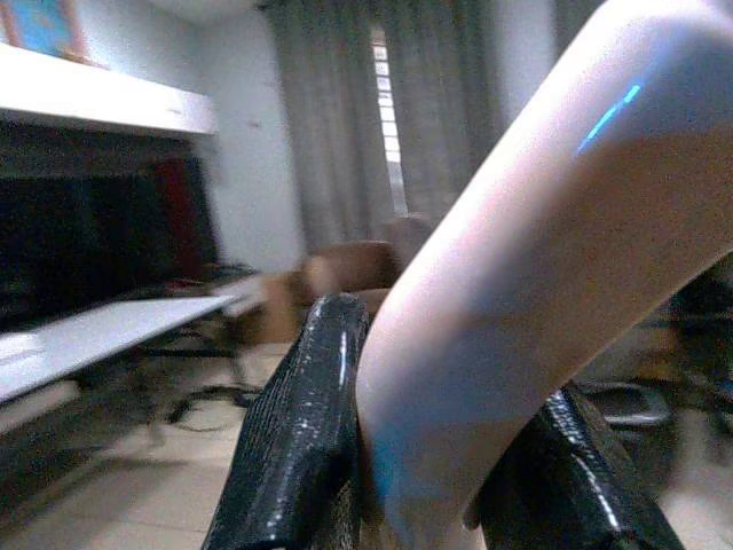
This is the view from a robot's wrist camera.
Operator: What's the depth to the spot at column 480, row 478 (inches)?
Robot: about 2.5in
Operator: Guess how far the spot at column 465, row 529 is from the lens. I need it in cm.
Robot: about 7.8cm
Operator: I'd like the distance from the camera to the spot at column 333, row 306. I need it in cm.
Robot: about 8.0cm
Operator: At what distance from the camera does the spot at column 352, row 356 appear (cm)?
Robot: about 6.8cm
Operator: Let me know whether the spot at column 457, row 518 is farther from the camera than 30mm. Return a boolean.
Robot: true
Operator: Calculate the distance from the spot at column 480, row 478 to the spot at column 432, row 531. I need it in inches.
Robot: about 0.5in
